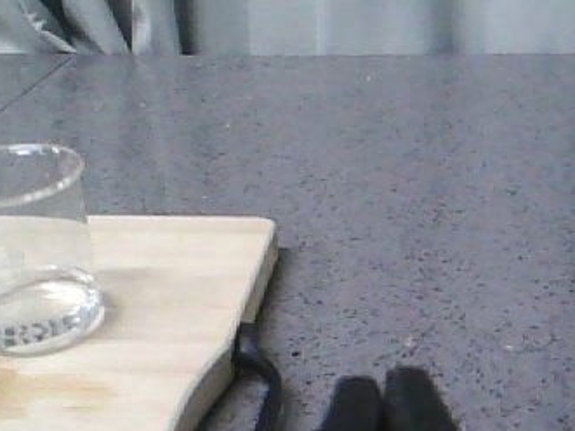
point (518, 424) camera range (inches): 11.0
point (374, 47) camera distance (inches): 27.2
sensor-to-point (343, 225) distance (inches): 16.6
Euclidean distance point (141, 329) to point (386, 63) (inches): 15.8
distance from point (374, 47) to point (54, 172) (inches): 16.7
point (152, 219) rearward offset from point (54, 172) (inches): 3.4
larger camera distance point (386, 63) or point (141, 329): point (386, 63)
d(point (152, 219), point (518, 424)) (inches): 7.7
